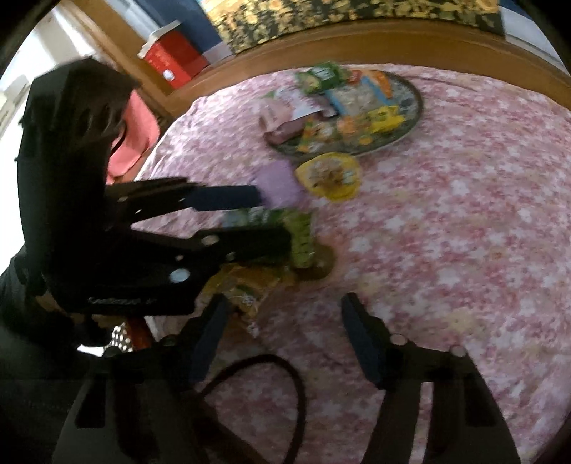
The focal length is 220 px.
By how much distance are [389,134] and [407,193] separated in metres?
0.055

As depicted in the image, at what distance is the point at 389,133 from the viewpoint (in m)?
0.152

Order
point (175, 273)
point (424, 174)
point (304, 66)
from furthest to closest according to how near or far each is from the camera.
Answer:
point (304, 66) > point (424, 174) > point (175, 273)

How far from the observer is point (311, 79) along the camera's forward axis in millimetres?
176

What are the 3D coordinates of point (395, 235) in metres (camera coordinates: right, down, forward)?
(0.070, -0.003, 0.129)

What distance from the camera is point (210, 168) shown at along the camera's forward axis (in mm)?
268

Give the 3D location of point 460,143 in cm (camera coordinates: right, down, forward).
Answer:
(14.8, -8.1, 12.9)

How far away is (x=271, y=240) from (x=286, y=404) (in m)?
0.096

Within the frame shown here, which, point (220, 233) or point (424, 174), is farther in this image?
point (424, 174)

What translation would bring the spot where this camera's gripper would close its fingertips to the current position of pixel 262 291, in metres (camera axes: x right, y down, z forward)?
(-0.017, -0.003, 0.008)

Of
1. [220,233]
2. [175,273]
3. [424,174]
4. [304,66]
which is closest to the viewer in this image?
[175,273]

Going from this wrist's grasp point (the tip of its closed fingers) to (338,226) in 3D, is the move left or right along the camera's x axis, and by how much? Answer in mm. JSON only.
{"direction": "right", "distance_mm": 35}

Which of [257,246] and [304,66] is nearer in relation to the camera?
[257,246]

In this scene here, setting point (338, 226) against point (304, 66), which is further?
point (304, 66)

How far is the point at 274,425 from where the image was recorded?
0.093m

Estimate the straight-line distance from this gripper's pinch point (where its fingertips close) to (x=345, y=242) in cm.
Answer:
5.3

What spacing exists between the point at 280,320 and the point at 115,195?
0.431 ft

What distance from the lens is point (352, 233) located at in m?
0.144

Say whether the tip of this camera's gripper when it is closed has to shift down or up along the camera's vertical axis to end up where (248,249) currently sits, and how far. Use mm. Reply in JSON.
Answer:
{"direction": "up", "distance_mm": 31}

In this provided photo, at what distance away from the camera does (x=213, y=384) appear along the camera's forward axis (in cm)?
12.0

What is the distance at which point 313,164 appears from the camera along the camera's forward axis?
162 millimetres

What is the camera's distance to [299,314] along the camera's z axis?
0.131 m

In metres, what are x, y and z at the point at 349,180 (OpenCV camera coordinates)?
(0.046, -0.043, 0.151)

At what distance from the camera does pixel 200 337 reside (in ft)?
0.252

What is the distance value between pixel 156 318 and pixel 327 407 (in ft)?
0.529

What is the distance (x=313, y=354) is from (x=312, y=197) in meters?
0.115
